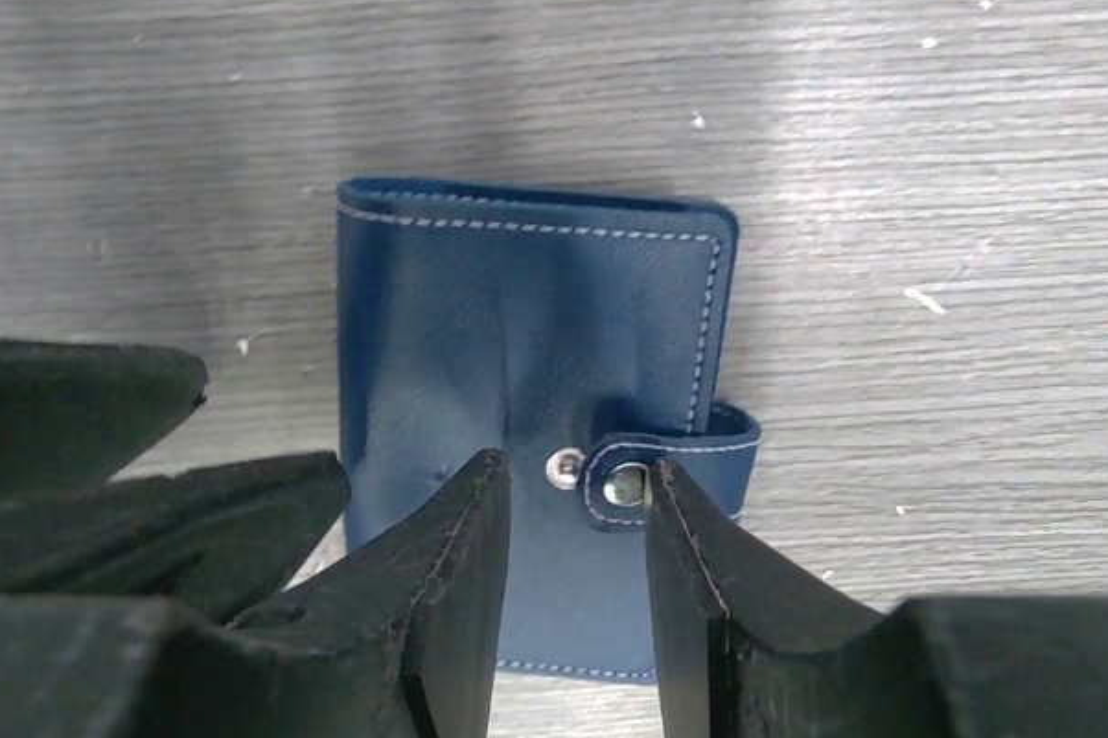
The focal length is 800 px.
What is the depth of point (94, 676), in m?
0.033
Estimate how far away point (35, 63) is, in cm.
14.5
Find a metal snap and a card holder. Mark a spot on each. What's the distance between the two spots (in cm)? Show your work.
Metal snap: at (562, 468), depth ~ 15.7 cm
Card holder: at (536, 299), depth ~ 14.7 cm
Difference in the image plane ~ 3.2 cm
Depth difference = 15.7 - 14.7 = 1.0 cm
Straight-line distance = sqrt(difference in the image plane**2 + depth difference**2) = sqrt(3.2**2 + 1.0**2) = 3.4 cm
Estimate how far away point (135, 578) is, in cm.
10.7
